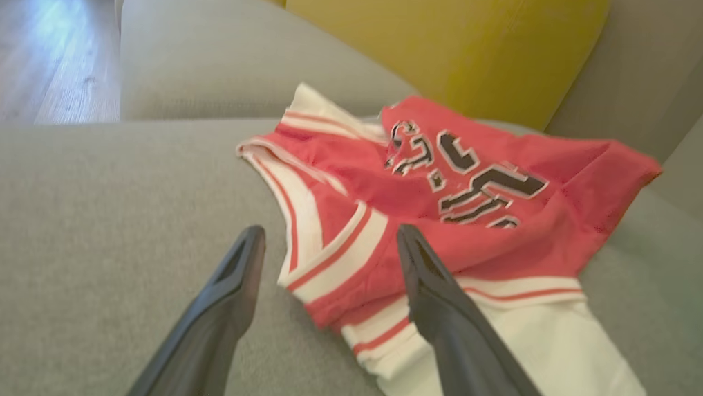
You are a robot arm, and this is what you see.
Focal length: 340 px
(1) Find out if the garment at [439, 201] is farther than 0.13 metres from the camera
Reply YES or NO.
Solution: YES
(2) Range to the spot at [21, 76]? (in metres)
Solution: 1.101 metres
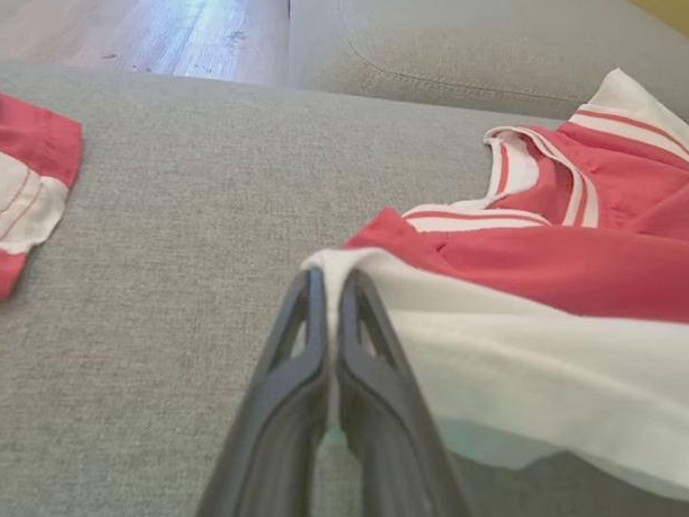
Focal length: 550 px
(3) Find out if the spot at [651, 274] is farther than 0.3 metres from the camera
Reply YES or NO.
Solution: NO
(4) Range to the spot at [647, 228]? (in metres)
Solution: 0.235 metres
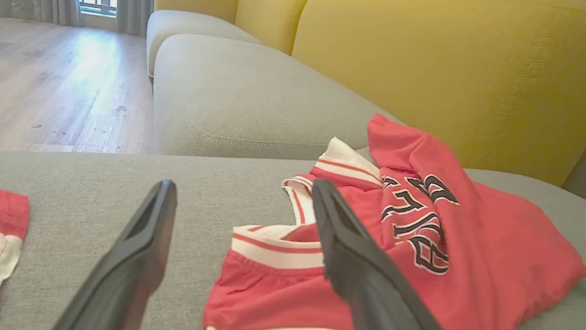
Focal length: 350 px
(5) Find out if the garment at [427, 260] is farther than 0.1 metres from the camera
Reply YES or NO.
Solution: YES
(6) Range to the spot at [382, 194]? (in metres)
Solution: 0.358 metres
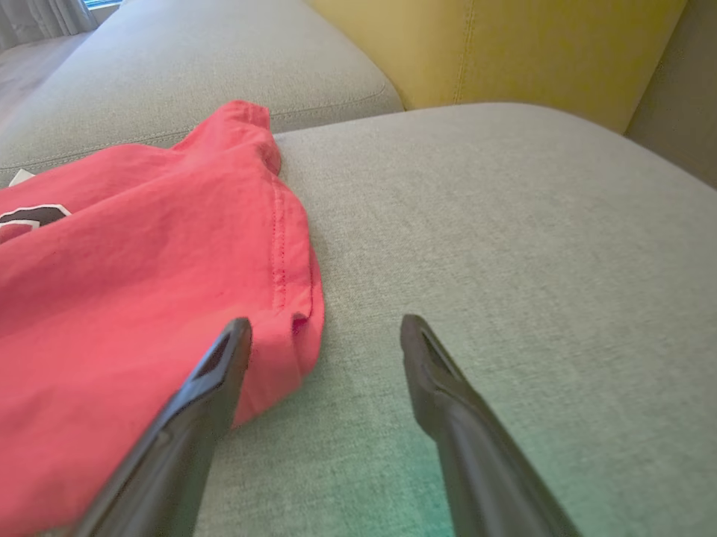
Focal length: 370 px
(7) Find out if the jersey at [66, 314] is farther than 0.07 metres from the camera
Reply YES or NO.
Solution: YES
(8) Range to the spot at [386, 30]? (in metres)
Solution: 0.565 metres
